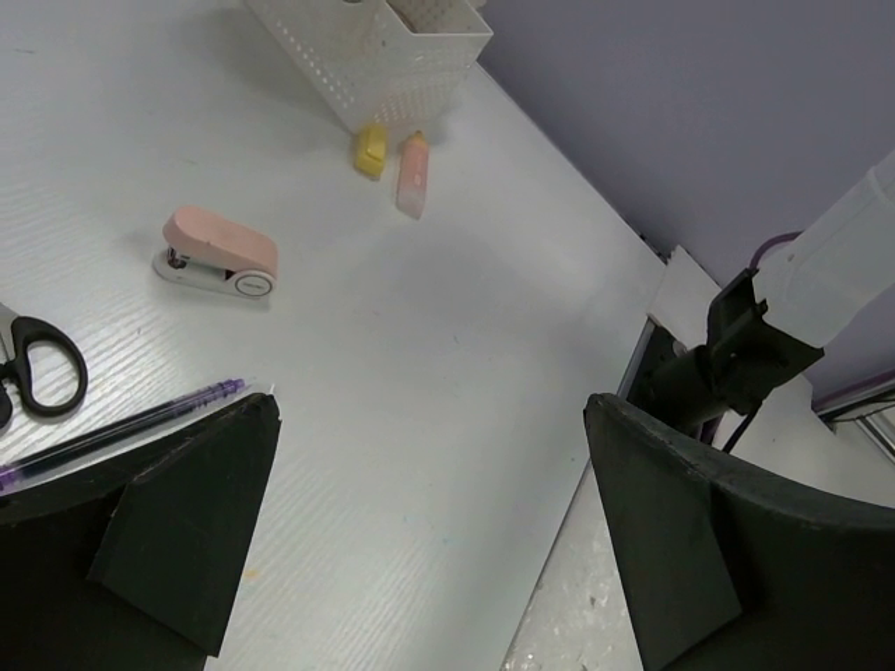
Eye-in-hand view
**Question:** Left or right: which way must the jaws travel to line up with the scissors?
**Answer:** left

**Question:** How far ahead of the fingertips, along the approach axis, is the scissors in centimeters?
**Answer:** 7.9

